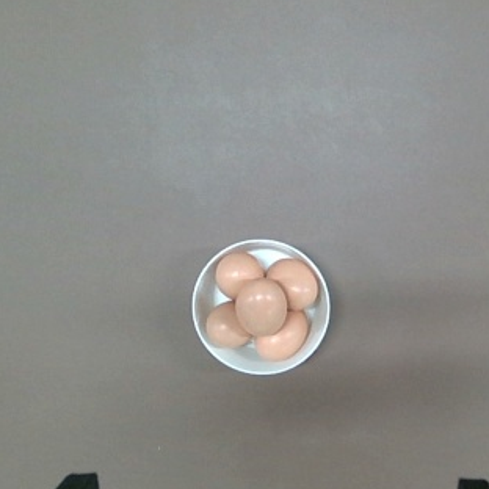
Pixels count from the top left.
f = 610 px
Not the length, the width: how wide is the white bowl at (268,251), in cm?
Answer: 12.0 cm
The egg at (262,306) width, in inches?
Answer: 1.6 in
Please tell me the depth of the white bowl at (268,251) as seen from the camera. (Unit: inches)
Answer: 21.6 in
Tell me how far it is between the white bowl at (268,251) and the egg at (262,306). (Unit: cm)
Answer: 6.8 cm
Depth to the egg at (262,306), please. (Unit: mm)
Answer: 498 mm
